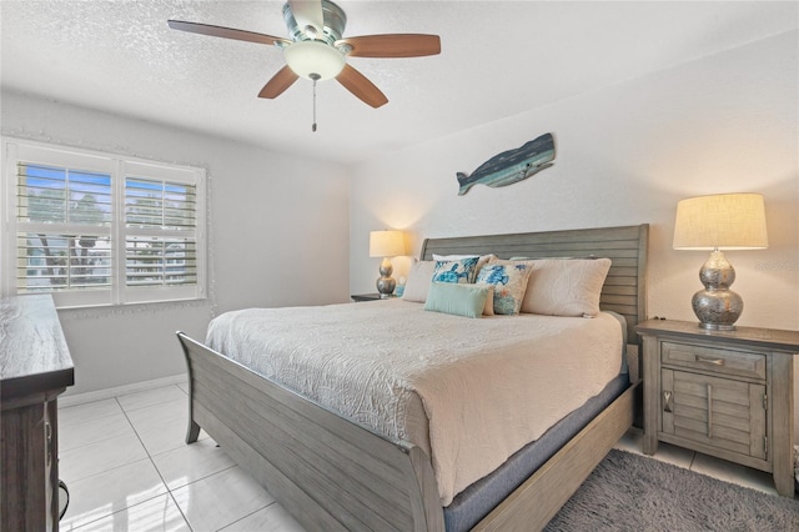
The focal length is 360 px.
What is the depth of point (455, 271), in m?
2.838
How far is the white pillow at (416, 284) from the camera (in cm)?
321.4
